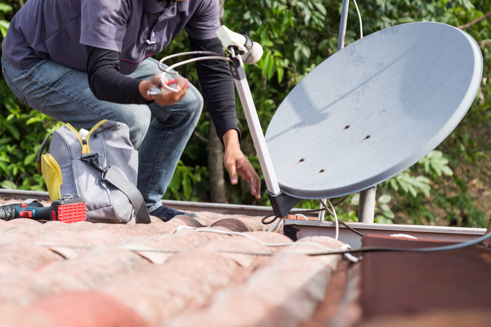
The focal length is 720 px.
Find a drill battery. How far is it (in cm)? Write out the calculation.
Position in the image: (68, 210)
Opposite edges: (51, 210), (85, 210)
Span in pixels = 85 - 51 = 34 px
Physical span ~ 10.6 cm
Distance = focal length * physical span / span in pixels = 720 * 10.6 / 34 = 224.5 cm
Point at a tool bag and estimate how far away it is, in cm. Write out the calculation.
Position in the image: (95, 170)
Opposite edges: (51, 133), (149, 217)
Span in pixels = sqrt((149 - 51)**2 + (217 - 133)**2) = 129 px
Physical span ~ 42.5 cm
Distance = focal length * physical span / span in pixels = 720 * 42.5 / 129 = 237.2 cm
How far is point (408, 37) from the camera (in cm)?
233.7
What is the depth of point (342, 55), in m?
2.488
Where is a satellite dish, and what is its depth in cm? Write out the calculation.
Position in the image: (373, 109)
Opposite edges: (276, 173), (475, 42)
Span in pixels = sqrt((475 - 276)**2 + (173 - 42)**2) = 238 px
Physical span ~ 75.5 cm
Distance = focal length * physical span / span in pixels = 720 * 75.5 / 238 = 228.4 cm
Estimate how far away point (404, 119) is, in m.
2.180
